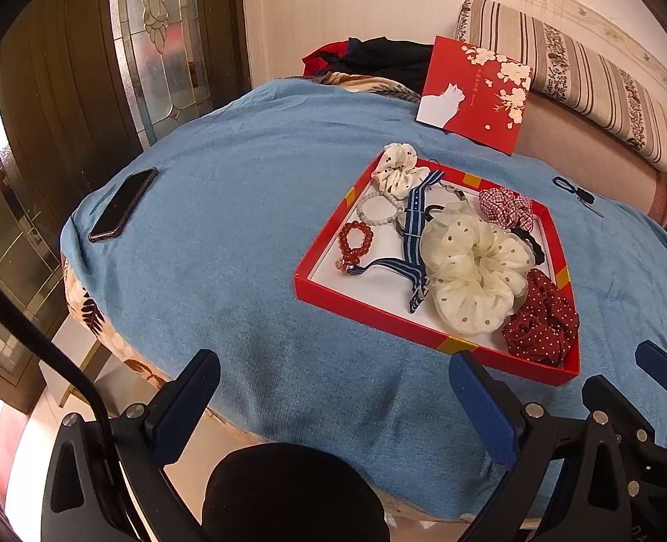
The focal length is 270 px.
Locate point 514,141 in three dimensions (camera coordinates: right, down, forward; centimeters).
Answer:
(39.4, -28.5, 45.0)

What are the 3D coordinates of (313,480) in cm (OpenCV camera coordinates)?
(-1.3, 13.2, 13.5)

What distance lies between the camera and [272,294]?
9.14 inches

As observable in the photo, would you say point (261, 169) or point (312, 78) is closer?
point (261, 169)

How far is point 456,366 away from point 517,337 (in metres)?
0.122

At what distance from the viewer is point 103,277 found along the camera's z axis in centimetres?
25.1

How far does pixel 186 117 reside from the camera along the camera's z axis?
2.659ft

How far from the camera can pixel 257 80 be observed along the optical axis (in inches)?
38.79

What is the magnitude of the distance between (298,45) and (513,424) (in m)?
1.270

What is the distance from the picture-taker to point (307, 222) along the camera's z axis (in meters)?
0.292

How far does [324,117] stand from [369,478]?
1.964ft

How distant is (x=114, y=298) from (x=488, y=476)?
39.6cm

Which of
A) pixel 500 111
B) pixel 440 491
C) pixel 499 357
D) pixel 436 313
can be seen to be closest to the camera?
pixel 440 491

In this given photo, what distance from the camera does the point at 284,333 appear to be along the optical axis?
0.691ft

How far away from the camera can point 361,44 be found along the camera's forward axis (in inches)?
25.87

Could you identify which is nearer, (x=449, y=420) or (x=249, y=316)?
(x=449, y=420)

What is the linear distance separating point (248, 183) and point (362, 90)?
503 millimetres

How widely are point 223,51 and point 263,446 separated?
1.252 m

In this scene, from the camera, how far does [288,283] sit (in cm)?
23.9

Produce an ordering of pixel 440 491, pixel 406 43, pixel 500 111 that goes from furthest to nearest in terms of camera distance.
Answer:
1. pixel 406 43
2. pixel 500 111
3. pixel 440 491

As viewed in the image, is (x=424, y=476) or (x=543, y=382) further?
(x=543, y=382)

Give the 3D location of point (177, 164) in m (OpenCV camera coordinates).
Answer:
(-0.273, -0.186, 0.395)

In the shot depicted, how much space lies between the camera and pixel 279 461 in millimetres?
148
